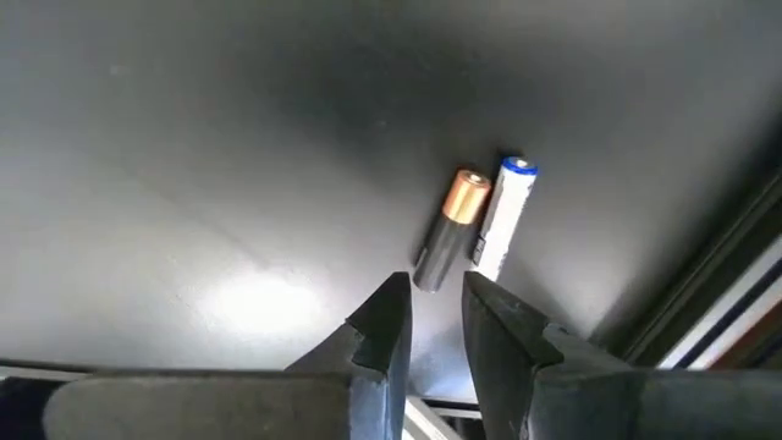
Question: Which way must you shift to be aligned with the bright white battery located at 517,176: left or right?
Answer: Right.

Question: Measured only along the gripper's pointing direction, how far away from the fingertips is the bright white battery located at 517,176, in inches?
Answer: 0.4 inches.

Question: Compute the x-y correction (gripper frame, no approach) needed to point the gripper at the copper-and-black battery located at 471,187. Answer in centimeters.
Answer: 1.1 centimeters to the right, 2.6 centimeters up.

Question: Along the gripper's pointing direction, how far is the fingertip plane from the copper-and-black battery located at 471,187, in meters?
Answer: 0.012 meters.

